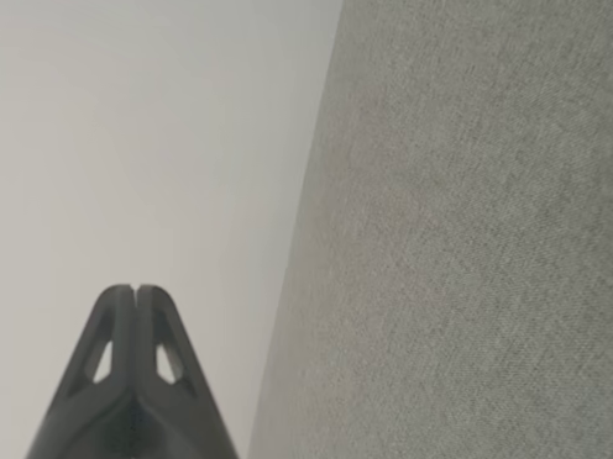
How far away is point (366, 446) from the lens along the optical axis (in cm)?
32.5

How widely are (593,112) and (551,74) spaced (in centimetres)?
2.2

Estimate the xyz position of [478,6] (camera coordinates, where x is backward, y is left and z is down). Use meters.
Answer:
(-0.238, -0.060, -0.080)

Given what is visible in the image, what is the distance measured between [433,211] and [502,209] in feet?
0.14

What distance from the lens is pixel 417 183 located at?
27.8 centimetres

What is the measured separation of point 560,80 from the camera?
0.20m

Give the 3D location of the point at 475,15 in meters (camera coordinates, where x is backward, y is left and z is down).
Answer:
(-0.239, -0.058, -0.077)

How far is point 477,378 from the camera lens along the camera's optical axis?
0.24m

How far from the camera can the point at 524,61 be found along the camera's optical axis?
214mm

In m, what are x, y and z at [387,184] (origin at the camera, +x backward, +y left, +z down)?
(-0.305, -0.035, -0.021)

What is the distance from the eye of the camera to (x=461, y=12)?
0.25 meters

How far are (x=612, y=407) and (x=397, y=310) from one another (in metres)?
0.12

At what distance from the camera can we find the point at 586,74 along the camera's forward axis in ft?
0.62

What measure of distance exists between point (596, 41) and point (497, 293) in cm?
8.4

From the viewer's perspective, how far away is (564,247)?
0.20 meters

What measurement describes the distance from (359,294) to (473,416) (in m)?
0.10

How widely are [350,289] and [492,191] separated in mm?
135

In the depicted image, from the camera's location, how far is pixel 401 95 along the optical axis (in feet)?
0.96
